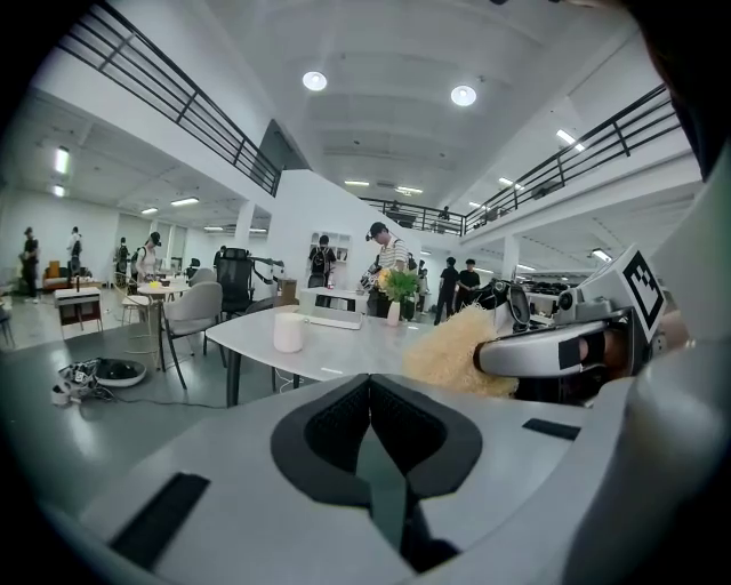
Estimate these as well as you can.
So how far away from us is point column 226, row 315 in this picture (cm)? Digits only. 185.0
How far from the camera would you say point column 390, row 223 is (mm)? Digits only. 3703
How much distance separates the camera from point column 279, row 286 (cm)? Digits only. 339.1
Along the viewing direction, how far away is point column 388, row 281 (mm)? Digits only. 792
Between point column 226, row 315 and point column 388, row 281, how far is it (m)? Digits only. 2.213
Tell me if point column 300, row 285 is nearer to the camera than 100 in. nope
